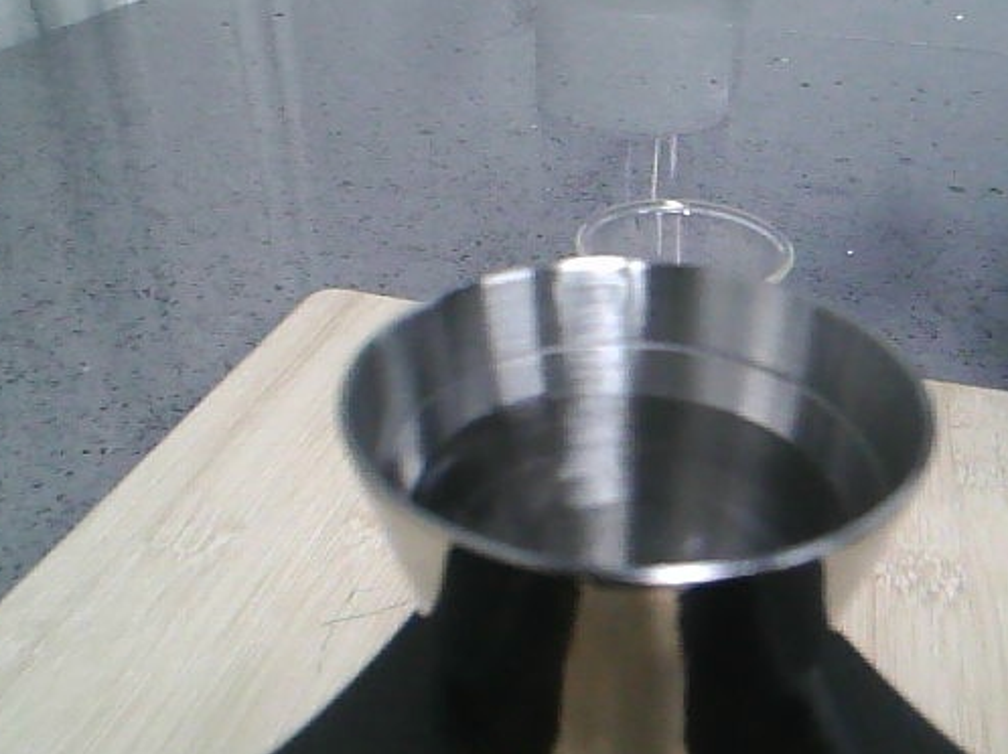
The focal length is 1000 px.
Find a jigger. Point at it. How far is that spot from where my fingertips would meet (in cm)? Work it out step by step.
Where the fingertips would meet: at (616, 624), depth: about 11.6 cm
Jigger: at (633, 467), depth: about 10.7 cm
Forward = object depth - fingertip depth = 10.7 - 11.6 = -0.9 cm
Right of the fingertips: about 0.2 cm
Down from the fingertips: about -1.9 cm
Total distance = sqrt(forward^2 + right^2 + down^2) = sqrt((-0.9)^2 + 0.2^2 + (-1.9)^2) = 2.1 cm
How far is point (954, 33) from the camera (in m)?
0.740
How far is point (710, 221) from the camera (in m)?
0.433
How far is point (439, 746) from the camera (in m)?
0.075
